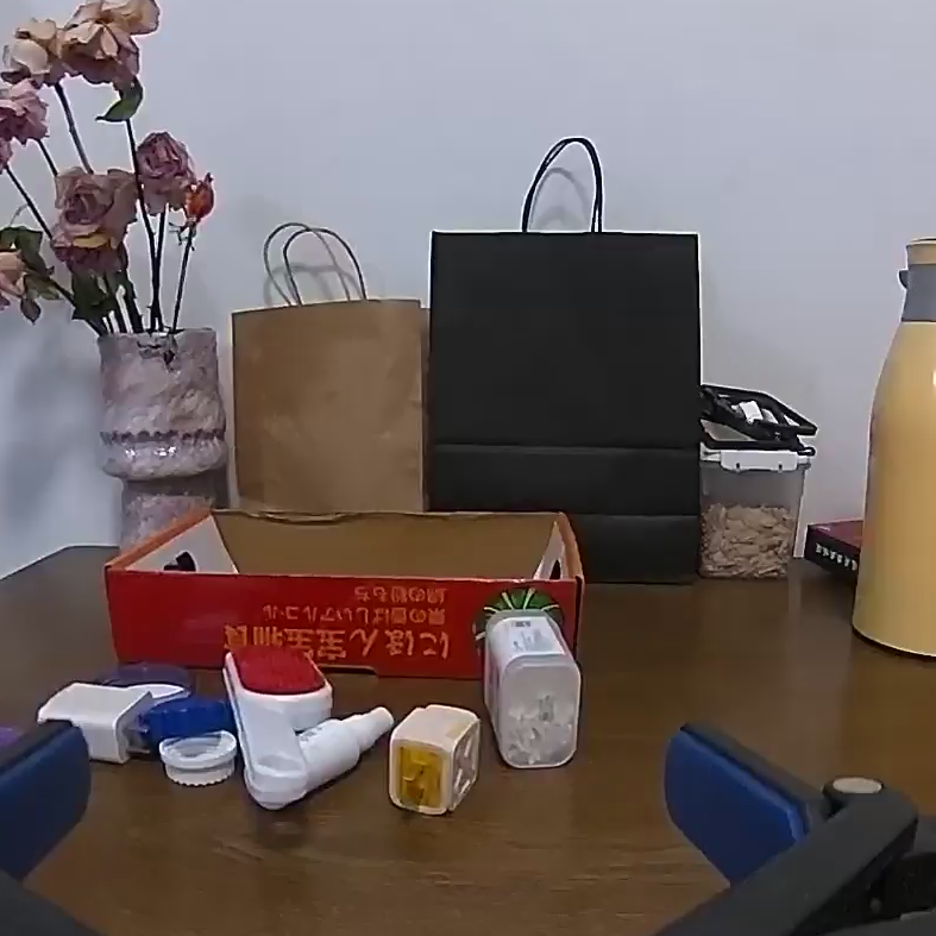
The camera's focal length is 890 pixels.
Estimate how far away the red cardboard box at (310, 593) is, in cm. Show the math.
True size ≈ 32.1 cm
Edges: (107, 592), (579, 596)
Size in the image = √((579 − 107)² + (596 − 592)²) = 472 px
Depth = focal length × true size ÷ size in the image = 890 × 32.1 ÷ 472 = 60.5 cm
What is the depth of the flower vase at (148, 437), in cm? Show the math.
True size ≈ 12.4 cm
Edges: (103, 441), (225, 432)
Size in the image = √((225 − 103)² + (441 − 432)²) = 122 px
Depth = focal length × true size ÷ size in the image = 890 × 12.4 ÷ 122 = 90.5 cm
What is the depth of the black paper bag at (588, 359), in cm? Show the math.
True size ≈ 24.8 cm
Edges: (429, 359), (699, 359)
Size in the image = 699 − 429 = 270 px
Depth = focal length × true size ÷ size in the image = 890 × 24.8 ÷ 270 = 81.7 cm
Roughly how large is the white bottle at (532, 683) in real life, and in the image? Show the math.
True size ≈ 8.6 cm
Edges: (530, 613), (535, 768)
Size in the image = √((535 − 530)² + (768 − 613)²) = 155 px
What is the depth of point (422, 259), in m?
0.89
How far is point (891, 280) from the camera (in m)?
0.81
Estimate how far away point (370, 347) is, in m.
0.86
